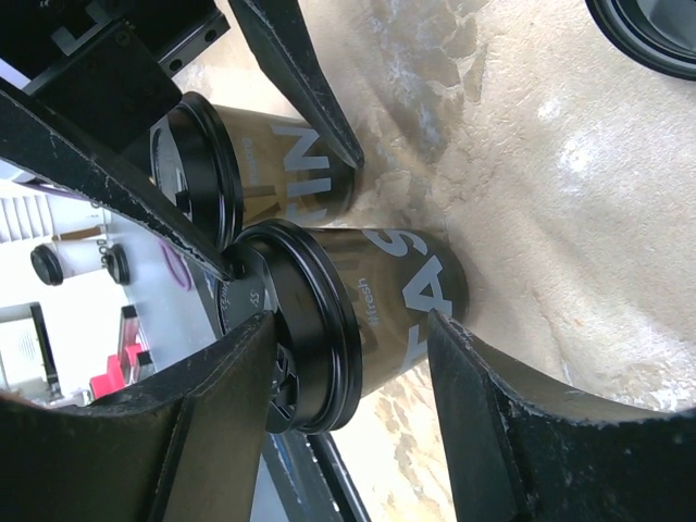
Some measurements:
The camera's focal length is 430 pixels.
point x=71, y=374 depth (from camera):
2060 millimeters
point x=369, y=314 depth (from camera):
159 millimeters
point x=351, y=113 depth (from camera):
262 millimeters
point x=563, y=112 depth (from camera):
165 millimeters
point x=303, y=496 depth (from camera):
411 millimeters
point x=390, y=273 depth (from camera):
174 millimeters
